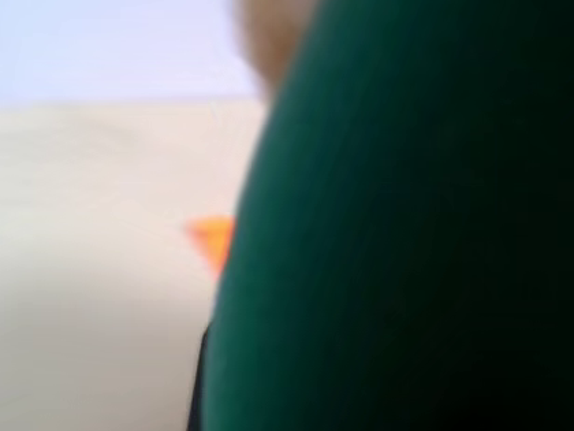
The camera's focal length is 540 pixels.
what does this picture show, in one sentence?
a blurry close-up of a dark green curved object covering much of the view, with a pale surface and a bit of orange behind it.
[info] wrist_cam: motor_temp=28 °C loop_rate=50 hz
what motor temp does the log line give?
28 °c
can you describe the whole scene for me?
a big, dark green rounded thing is very close to the camera and blocks most of the right side. behind it there's a plain cream surface with a small bit of something orange poking out, and a blurry tan shape near the top. the upper left is a pale lavender-white area, and everything is pretty out of focus.
From the camera, how far is the point seen at (x=472, y=203)? Roughly is fine.
Approx. 7 centimeters.
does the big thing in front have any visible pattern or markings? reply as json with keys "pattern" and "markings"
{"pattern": "plain", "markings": "none visible"}
How far does the camera sit from the point at (x=107, y=274)? Roughly is fine.
Approx. 31 centimeters.
